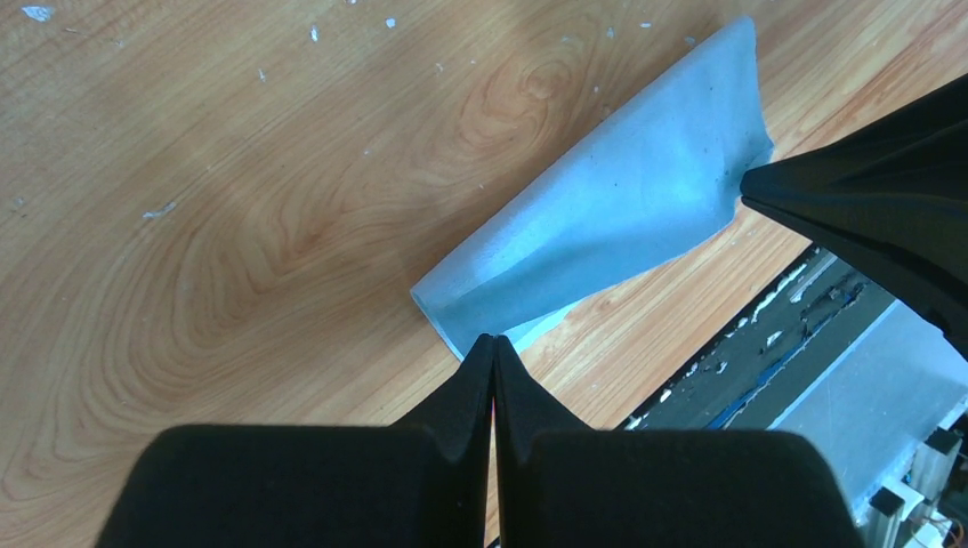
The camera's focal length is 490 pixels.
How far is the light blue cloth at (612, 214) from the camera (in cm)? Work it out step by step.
Real size ≈ 14.3 cm
Edges: (448, 345), (759, 98)
Apparent size = √((759 − 448)² + (345 − 98)²) = 397 px
Depth = focal length × real size / apparent size = 490 × 14.3 / 397 = 17.6 cm
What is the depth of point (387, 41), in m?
0.118
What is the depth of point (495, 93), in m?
0.137
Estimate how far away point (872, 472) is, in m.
0.551
